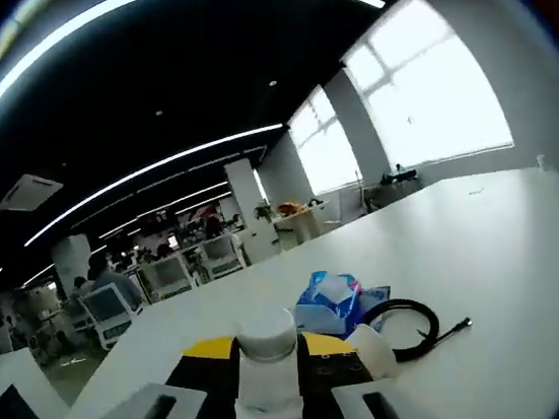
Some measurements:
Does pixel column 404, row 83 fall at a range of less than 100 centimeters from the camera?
no
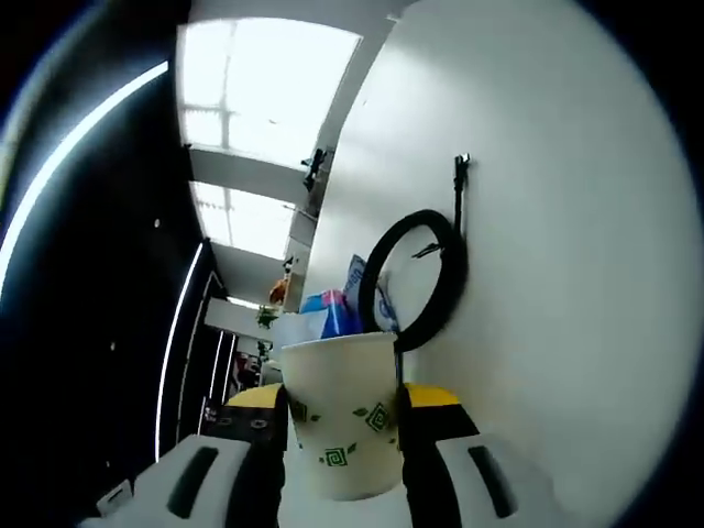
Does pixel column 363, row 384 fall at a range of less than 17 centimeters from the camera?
yes
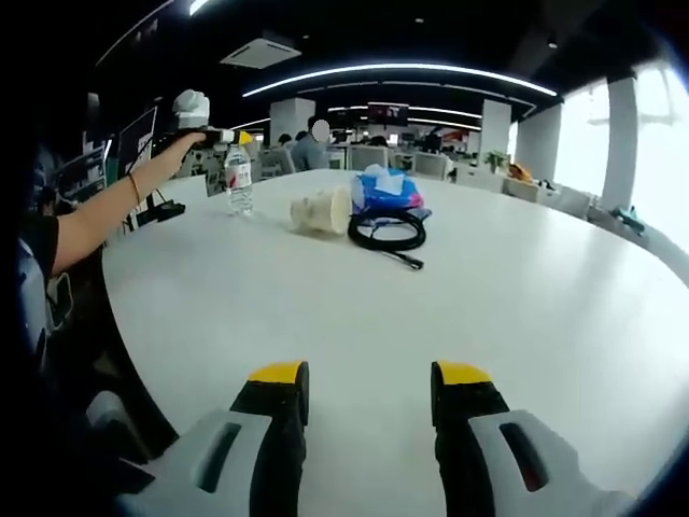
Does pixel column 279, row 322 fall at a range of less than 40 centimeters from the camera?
yes
